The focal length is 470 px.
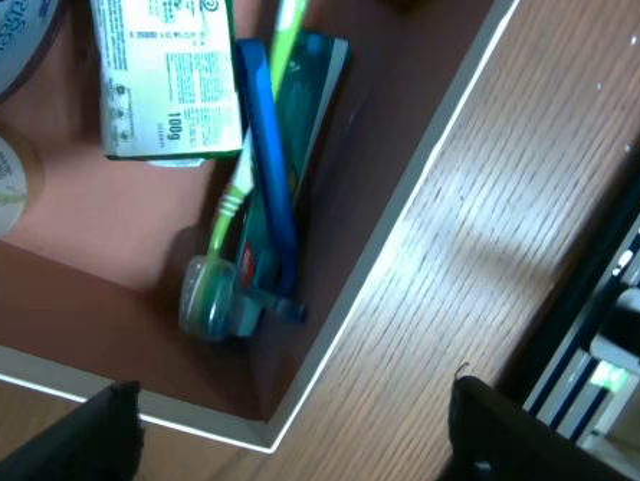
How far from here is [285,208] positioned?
21.1 cm

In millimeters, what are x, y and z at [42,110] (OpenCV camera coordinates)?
(-122, -57, 195)

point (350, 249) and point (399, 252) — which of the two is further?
point (399, 252)

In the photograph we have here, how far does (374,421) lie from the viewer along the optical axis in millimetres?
286

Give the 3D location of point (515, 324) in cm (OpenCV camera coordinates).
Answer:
(11.8, 5.1, 29.2)

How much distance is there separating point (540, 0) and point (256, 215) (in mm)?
179

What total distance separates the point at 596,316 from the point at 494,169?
0.107 metres

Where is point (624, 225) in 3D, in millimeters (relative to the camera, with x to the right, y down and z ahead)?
(171, -9, 274)

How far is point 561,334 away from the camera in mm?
283

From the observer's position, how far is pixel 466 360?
11.43 inches

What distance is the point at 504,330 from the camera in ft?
0.955

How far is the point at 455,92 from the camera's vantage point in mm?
147

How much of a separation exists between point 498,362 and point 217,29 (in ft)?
0.810

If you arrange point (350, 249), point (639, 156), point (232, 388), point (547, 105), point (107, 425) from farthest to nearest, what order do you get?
1. point (639, 156)
2. point (547, 105)
3. point (232, 388)
4. point (350, 249)
5. point (107, 425)

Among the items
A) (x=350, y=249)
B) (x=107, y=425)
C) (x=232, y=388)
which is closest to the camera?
(x=107, y=425)

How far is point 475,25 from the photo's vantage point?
0.149 meters

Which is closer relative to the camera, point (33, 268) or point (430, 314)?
point (33, 268)

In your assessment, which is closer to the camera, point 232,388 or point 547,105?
point 232,388

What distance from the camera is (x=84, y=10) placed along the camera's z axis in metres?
0.190

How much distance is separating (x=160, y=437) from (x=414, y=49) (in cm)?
23.4

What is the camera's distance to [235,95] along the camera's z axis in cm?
18.9

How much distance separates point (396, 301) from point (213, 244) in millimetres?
111
